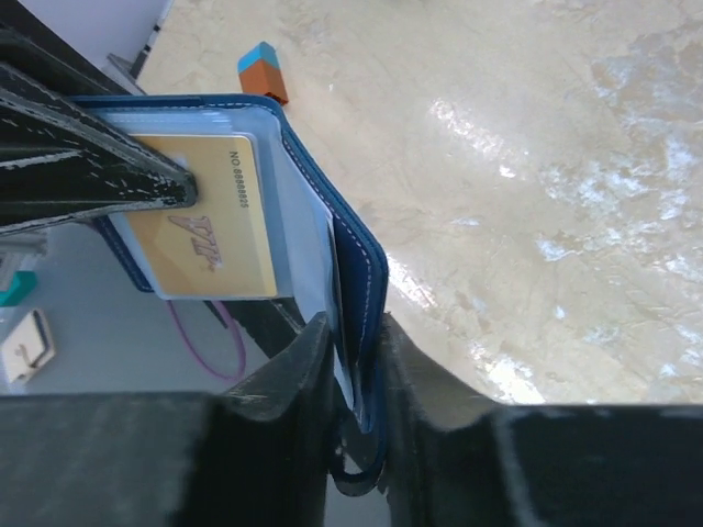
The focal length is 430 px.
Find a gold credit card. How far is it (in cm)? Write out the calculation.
Location: (205, 249)
Opposite edges: (125, 216), (263, 216)
Span in pixels = 263 - 125 = 138 px
Real span: about 5.4 cm
Distance = focal length * real span / span in pixels = 430 * 5.4 / 138 = 16.8 cm
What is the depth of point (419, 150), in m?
0.378
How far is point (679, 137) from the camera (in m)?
0.288
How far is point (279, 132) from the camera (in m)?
0.136
